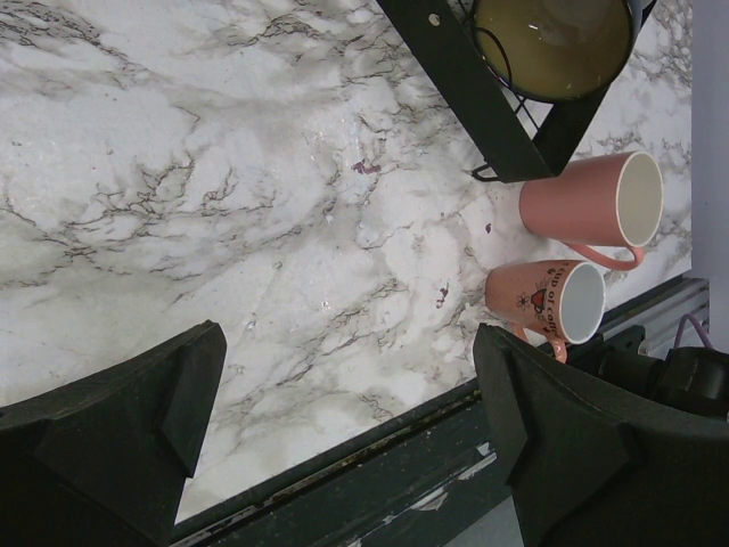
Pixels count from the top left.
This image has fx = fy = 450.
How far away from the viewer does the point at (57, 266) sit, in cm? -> It's roughly 23.9 cm from the lens.
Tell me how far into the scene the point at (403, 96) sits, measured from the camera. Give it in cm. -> It's 35.6 cm away.
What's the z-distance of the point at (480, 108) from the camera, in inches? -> The depth is 13.1 in.
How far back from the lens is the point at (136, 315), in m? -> Roughly 0.263 m.
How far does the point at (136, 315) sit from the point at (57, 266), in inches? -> ~1.9 in
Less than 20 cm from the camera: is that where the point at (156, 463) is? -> yes
